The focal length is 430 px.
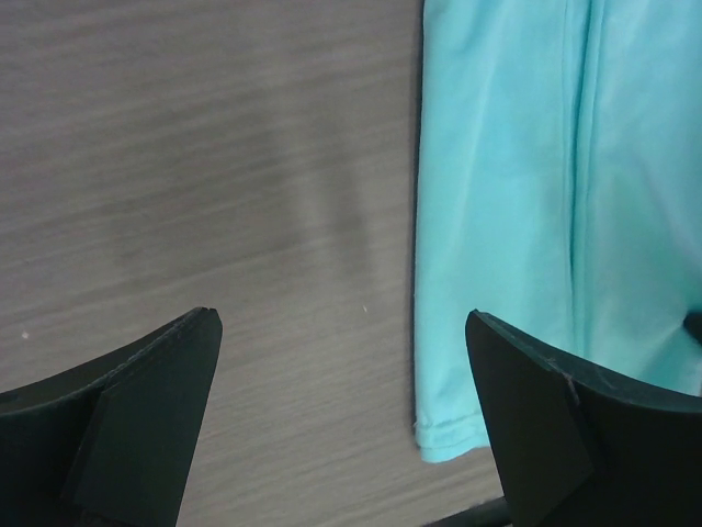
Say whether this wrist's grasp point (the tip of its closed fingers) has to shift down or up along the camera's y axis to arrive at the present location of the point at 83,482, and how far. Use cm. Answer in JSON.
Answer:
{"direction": "down", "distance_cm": 1.9}

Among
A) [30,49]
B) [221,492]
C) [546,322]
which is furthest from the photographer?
[546,322]

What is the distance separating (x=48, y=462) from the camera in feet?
0.211

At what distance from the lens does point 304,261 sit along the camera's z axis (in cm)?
27.1

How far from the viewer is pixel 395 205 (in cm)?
27.7

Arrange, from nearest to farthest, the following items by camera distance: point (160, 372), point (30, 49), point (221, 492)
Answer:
point (160, 372)
point (30, 49)
point (221, 492)

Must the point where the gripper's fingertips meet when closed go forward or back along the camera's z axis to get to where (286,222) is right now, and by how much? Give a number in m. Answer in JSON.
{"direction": "forward", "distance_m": 0.117}

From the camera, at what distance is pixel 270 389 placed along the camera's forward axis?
0.918 ft

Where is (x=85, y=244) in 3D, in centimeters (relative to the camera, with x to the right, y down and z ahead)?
(-15.5, -1.3, 24.8)

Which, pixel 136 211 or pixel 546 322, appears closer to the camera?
pixel 136 211

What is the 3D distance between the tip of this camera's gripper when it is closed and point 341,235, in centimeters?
13.0

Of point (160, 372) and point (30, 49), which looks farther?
point (30, 49)

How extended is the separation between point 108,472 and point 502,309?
0.869ft

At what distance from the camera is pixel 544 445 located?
0.300 ft

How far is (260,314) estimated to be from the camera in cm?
27.1

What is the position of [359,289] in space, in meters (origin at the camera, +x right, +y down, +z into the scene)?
(0.005, 0.015, 0.281)

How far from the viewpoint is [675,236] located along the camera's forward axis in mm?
317

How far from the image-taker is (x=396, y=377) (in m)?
0.295

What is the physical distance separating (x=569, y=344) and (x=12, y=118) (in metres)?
0.380

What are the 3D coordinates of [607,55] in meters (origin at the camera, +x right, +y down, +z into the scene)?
(0.174, -0.143, 0.290)

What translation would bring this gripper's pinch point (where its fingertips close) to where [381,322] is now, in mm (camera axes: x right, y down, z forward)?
(23, 19, 138)

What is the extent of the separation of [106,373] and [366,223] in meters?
0.203

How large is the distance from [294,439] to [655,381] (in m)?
0.280

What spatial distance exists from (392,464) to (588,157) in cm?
25.5

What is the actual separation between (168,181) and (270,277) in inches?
3.22

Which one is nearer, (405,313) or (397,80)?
(397,80)

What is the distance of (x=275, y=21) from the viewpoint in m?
0.249
